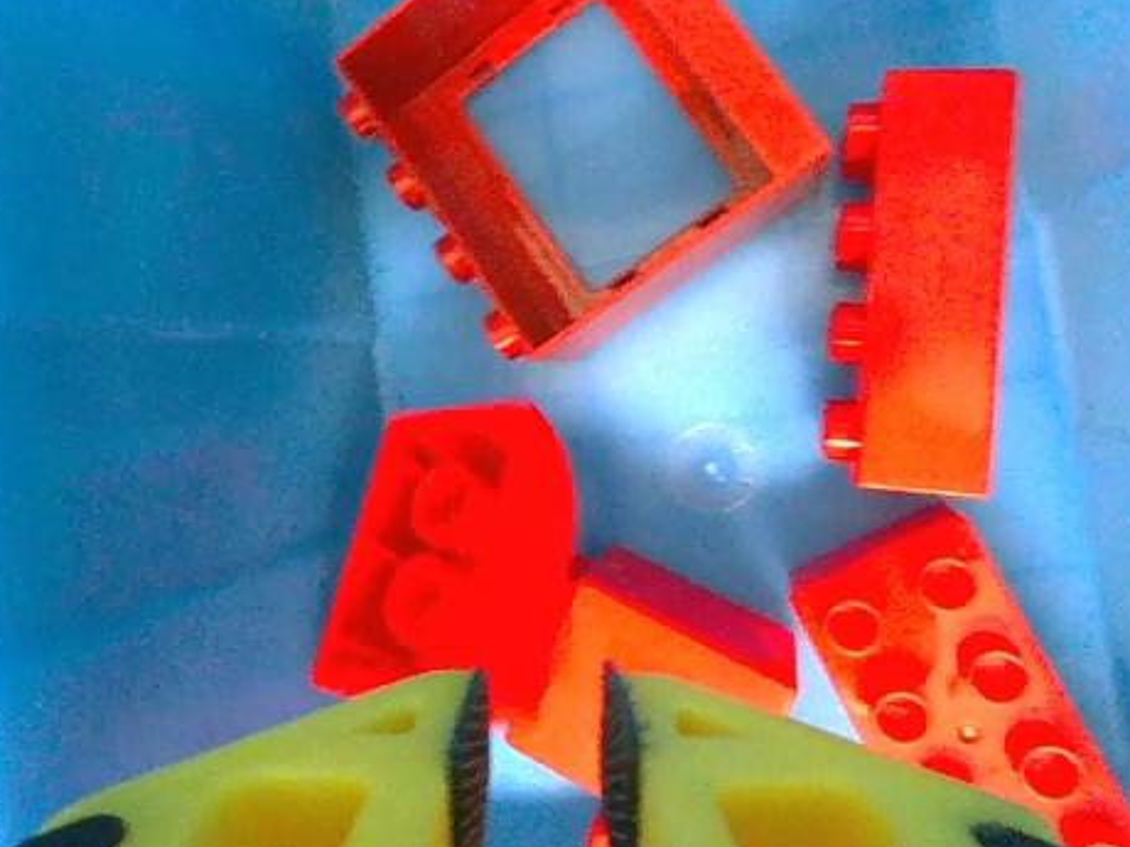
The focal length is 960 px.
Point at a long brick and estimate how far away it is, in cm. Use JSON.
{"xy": [924, 281], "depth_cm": 14.3}
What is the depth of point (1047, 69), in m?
0.153
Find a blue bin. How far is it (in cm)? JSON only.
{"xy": [70, 273], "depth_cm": 11.8}
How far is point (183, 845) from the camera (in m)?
0.059
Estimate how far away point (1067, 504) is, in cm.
16.4
